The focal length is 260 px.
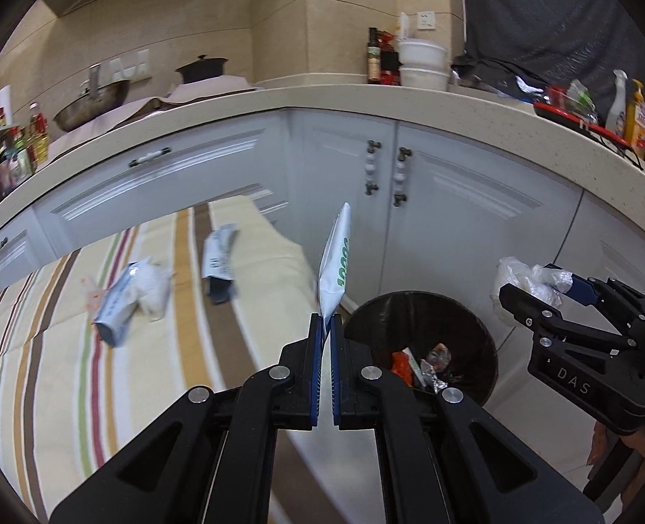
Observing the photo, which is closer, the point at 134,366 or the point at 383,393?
the point at 383,393

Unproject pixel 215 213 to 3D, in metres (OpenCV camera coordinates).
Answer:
(-0.171, -0.078, 0.386)

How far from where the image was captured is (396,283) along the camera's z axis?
1.990 feet

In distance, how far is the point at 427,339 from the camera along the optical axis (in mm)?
480

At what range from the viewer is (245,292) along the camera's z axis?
241mm

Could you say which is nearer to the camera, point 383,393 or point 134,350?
point 383,393

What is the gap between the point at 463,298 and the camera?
17.53 inches

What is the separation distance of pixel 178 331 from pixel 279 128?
667 millimetres

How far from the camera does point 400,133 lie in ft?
1.367

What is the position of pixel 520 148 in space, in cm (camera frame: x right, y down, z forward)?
(24.8, -14.3, 23.2)

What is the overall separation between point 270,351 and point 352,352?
11.4 cm

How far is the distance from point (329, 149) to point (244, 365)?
56.4 cm

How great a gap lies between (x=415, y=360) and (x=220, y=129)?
28.41 inches

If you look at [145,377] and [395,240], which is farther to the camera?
[395,240]

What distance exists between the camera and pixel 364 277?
0.714 m

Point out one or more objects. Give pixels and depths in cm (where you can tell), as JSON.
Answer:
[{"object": "striped tablecloth", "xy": [53, 386]}, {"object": "blue-white packet", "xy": [121, 302], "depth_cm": 19.8}, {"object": "orange wrapper", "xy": [91, 290]}, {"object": "grey-white packet", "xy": [219, 265], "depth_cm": 22.7}, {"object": "black trash bin", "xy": [410, 313], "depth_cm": 47.5}]

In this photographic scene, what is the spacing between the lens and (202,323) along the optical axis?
213 mm

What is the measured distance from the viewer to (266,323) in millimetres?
211
